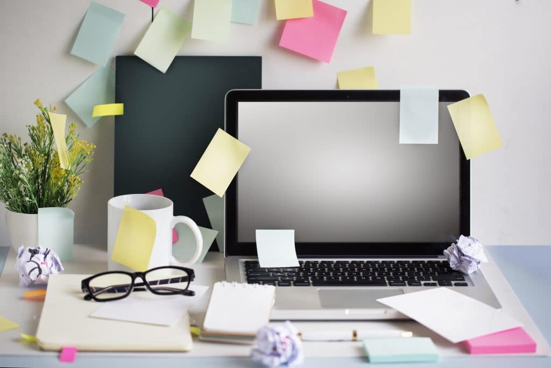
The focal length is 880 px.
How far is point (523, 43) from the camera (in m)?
1.245
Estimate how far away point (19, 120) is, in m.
1.237
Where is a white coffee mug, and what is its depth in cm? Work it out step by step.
Position in the image: (163, 228)
Endpoints: (108, 208), (200, 250)
Size in the image = sqrt((200 - 108)**2 + (250 - 208)**2) = 101 px
Actual size ~ 12.6 cm
Distance from the camera = focal length * actual size / size in the image = 880 * 12.6 / 101 = 109.8 cm
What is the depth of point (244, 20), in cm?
122.1
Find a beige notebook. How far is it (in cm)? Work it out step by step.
Position in the image: (98, 331)
Endpoints: (42, 310), (190, 347)
Size in the image = sqrt((190 - 42)**2 + (347 - 310)**2) = 153 px
Actual size ~ 16.1 cm
Distance from the camera = focal length * actual size / size in the image = 880 * 16.1 / 153 = 92.6 cm
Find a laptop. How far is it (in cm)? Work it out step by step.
Position in the image: (345, 202)
Endpoints: (226, 130), (500, 306)
Size in the image = sqrt((500 - 226)**2 + (306 - 130)**2) = 326 px
Actual size ~ 42.7 cm
Distance from the camera = focal length * actual size / size in the image = 880 * 42.7 / 326 = 115.3 cm
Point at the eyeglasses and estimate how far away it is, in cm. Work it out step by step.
Position in the image: (128, 283)
Endpoints: (82, 288), (193, 277)
Size in the image = sqrt((193 - 82)**2 + (288 - 277)**2) = 112 px
Actual size ~ 13.1 cm
Distance from the camera = focal length * actual size / size in the image = 880 * 13.1 / 112 = 102.9 cm
